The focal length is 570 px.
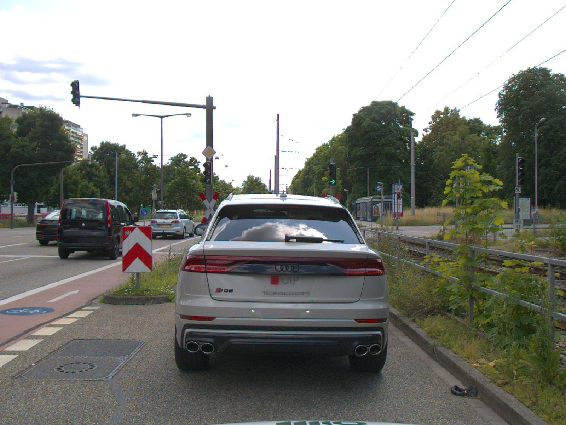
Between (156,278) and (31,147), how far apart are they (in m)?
52.5

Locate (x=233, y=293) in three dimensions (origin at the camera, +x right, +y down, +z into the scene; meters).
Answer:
(-0.40, 0.62, 4.64)

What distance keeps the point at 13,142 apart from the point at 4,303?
180 ft

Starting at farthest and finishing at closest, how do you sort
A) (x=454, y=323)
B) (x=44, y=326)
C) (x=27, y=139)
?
(x=27, y=139)
(x=44, y=326)
(x=454, y=323)

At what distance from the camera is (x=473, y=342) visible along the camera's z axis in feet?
19.6

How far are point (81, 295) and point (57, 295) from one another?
1.40 ft

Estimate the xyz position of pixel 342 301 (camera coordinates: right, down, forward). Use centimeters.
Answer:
(49, 69, 466)

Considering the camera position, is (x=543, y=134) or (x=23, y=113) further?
(x=543, y=134)

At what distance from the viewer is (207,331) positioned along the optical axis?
15.2ft

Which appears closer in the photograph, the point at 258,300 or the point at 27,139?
the point at 258,300

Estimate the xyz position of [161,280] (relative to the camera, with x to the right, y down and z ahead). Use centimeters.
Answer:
(-232, 123, 1096)

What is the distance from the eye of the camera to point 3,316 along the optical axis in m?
8.15

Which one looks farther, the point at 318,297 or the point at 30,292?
the point at 30,292

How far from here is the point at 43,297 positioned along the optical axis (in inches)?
392

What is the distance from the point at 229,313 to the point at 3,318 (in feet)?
15.9

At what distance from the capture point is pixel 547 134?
66315 mm

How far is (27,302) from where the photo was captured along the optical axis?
9.28 m

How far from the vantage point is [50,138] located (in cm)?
5959

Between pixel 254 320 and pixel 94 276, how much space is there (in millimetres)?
9769

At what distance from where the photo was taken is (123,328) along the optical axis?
7.31 m

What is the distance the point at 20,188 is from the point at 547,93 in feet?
197

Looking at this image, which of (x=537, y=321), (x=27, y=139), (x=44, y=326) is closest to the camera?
(x=537, y=321)

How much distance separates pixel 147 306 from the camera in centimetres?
926
